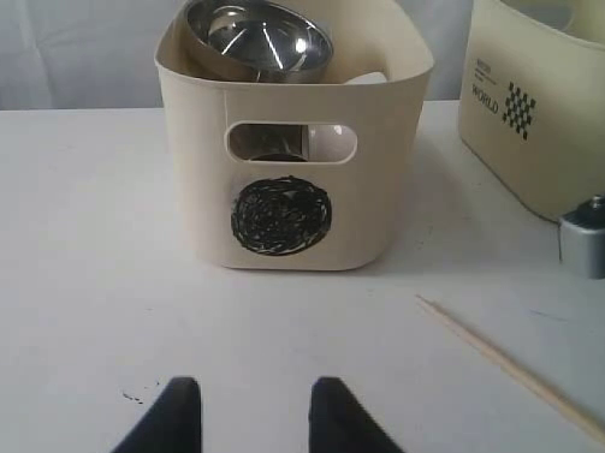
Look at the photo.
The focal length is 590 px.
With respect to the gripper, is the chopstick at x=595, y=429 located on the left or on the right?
right
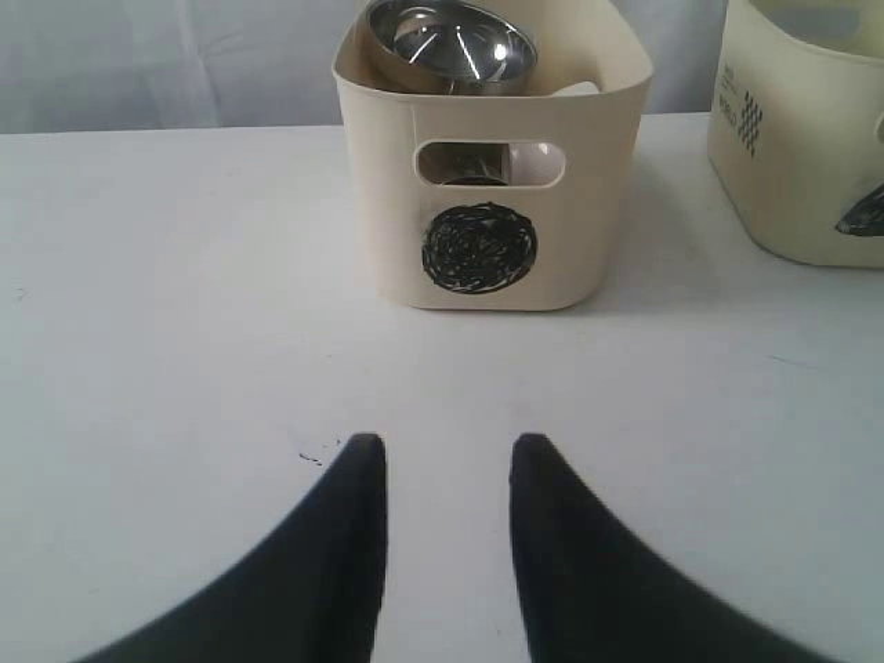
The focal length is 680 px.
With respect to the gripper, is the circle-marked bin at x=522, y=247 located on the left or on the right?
right
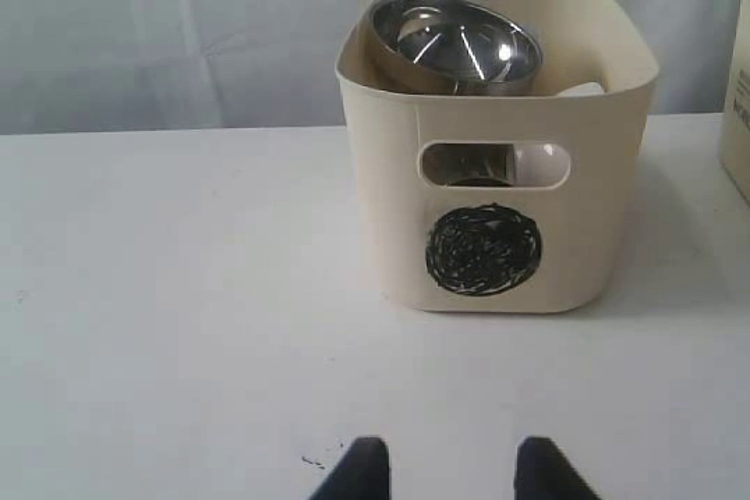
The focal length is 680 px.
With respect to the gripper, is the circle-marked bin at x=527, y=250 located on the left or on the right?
right
